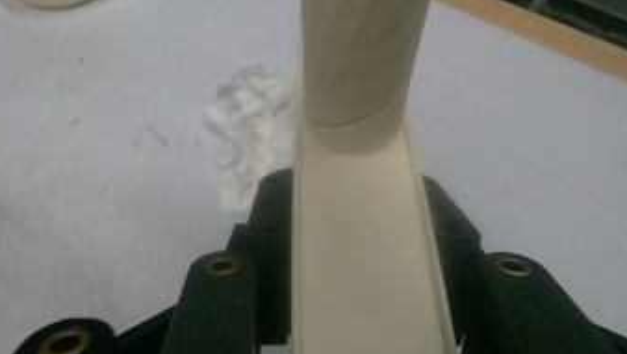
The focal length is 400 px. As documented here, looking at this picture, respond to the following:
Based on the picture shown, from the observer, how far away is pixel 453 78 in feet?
1.034

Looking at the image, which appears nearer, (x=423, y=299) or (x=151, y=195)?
(x=423, y=299)

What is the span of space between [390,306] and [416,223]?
1.9 centimetres

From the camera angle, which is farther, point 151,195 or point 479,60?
point 479,60

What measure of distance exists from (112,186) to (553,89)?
1.062ft

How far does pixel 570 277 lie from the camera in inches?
8.45

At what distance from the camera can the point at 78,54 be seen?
0.958 feet

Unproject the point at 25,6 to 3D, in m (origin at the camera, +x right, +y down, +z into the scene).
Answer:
(-0.229, -0.135, 0.321)

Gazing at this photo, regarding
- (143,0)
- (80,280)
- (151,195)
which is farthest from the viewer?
(143,0)

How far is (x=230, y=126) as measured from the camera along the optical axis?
260 mm

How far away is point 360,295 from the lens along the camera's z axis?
0.238 feet

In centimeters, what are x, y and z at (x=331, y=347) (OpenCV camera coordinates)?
(0.3, 2.9, 6.7)

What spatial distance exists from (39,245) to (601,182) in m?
0.330

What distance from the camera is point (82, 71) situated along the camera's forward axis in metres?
0.281

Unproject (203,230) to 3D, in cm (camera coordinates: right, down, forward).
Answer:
(-5.8, 2.8, 21.1)

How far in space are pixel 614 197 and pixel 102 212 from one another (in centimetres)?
30.6

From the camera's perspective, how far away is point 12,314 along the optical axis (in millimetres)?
176

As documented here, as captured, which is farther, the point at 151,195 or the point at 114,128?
the point at 114,128

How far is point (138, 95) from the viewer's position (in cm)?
27.0

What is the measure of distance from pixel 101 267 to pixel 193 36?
0.199m

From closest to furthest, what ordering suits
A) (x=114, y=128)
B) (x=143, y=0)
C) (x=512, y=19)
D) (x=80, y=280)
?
1. (x=80, y=280)
2. (x=114, y=128)
3. (x=143, y=0)
4. (x=512, y=19)

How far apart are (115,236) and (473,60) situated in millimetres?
294

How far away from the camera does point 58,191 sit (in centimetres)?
21.8
